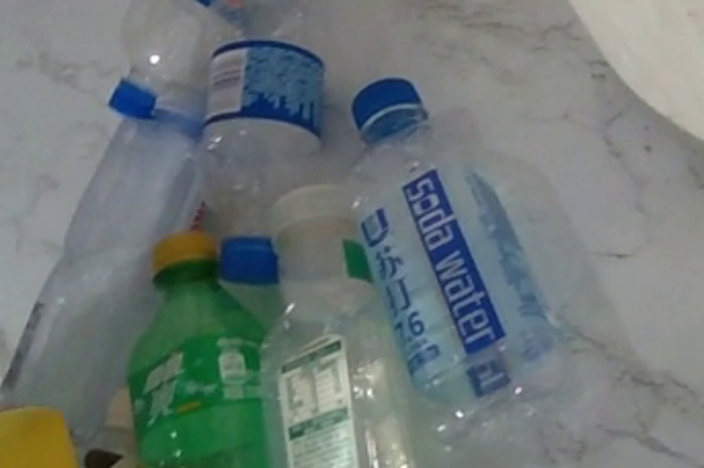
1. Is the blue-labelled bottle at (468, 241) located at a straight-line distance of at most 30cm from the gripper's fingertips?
Yes
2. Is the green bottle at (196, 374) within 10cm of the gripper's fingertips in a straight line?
No
